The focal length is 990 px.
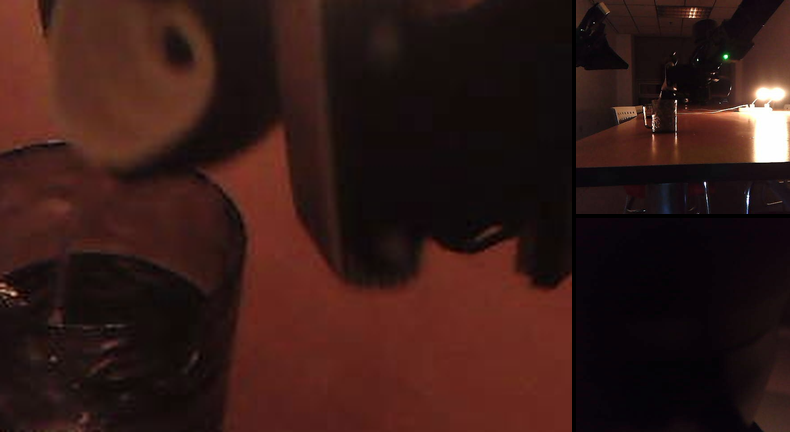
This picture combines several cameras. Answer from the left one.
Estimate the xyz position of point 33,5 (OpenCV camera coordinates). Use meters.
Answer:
(-0.121, -0.101, 0.528)

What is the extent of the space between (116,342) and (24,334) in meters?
0.020

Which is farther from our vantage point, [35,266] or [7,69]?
[7,69]

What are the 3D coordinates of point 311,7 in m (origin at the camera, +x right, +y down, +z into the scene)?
(0.005, -0.038, 0.190)

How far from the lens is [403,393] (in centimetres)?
35.6

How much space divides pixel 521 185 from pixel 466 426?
144 millimetres

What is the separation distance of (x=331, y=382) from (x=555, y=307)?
0.359 feet

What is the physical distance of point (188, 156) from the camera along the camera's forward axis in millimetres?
241

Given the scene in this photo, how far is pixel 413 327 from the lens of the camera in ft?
1.255

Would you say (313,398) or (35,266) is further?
(313,398)

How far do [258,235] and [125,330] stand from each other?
177mm

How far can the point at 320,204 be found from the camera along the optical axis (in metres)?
0.209

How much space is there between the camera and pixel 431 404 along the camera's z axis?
35.2 centimetres

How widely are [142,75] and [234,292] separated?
0.199 ft

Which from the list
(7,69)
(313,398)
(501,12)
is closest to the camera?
(501,12)

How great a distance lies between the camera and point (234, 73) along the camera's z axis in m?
0.226

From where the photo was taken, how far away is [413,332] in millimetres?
381

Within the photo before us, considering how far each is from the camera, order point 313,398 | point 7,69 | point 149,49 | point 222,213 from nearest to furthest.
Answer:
point 149,49
point 222,213
point 313,398
point 7,69

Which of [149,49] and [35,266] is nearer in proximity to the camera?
[149,49]

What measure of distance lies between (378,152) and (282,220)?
22.4cm

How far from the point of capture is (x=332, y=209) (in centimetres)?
20.6

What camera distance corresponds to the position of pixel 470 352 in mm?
376

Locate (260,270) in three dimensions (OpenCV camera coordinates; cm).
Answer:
(-1.0, 2.2, 39.8)
